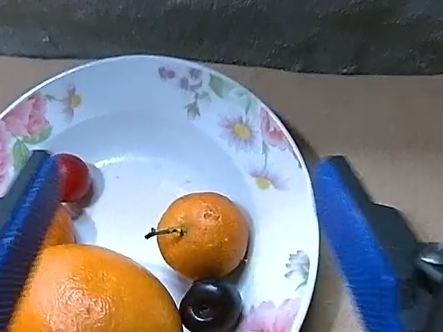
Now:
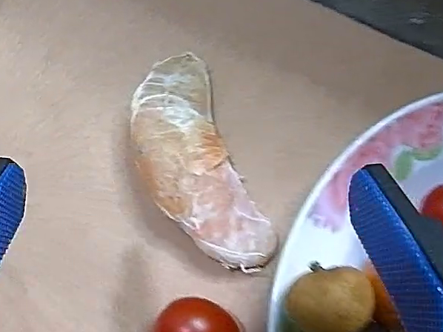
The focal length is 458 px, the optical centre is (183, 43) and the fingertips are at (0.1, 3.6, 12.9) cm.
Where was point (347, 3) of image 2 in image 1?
[6, 46]
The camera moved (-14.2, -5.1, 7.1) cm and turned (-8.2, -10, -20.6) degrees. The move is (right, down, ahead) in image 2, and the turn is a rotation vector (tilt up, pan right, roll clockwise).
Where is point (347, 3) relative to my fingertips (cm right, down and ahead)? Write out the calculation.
In image 1: (6, 46)
Lens distortion: too large to triangulate
Depth ≈ 23.1 cm
Right of the camera ≈ 8.7 cm
Down from the camera ≈ -2.1 cm
From the fingertips = (right, down, depth) − fingertips = (8.7, -2.1, 23.1) − (0.1, 3.6, 12.9) = (8.6, -5.7, 10.2) cm
Between the fingers? no
